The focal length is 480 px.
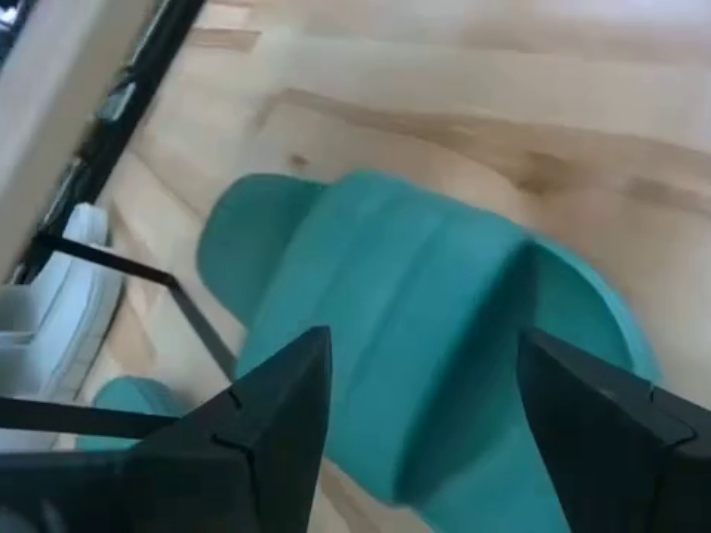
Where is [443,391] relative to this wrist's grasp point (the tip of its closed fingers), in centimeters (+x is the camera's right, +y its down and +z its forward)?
(0.8, 2.0, 3.6)

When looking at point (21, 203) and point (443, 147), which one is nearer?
point (21, 203)

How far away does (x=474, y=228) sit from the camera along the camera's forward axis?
152 mm

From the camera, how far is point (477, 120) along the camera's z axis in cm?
22.7

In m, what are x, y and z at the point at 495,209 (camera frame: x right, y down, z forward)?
(0.060, -0.024, 0.203)

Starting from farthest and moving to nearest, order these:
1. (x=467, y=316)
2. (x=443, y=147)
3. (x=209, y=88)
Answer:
(x=209, y=88) > (x=443, y=147) > (x=467, y=316)

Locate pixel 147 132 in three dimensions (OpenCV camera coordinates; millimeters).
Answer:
(-239, -155, 570)

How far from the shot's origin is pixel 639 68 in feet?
0.58

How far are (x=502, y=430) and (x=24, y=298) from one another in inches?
21.91

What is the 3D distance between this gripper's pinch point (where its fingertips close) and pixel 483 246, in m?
0.05

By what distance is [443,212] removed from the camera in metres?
0.16

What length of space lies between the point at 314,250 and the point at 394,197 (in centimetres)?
3.4

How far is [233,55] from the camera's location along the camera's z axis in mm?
468

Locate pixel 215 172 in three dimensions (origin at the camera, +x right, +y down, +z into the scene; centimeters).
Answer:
(-11.5, -7.8, 40.7)

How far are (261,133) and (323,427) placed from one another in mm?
318

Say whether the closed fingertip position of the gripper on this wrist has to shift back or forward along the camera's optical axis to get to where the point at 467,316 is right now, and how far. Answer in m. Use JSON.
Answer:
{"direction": "forward", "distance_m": 0.034}

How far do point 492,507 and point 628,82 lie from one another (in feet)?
0.54

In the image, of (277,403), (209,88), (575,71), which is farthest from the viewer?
(209,88)

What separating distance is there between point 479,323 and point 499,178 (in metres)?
0.09

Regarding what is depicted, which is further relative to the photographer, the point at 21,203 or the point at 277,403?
the point at 21,203

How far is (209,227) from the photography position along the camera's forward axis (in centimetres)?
28.7

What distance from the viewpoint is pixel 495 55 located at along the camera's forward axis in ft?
0.77

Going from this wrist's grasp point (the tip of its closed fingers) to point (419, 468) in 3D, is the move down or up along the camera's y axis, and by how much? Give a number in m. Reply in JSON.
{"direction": "down", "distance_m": 0.045}

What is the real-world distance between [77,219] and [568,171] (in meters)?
0.50

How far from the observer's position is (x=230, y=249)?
26.2cm

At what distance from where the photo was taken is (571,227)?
0.18 m

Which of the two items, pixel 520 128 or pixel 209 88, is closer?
pixel 520 128
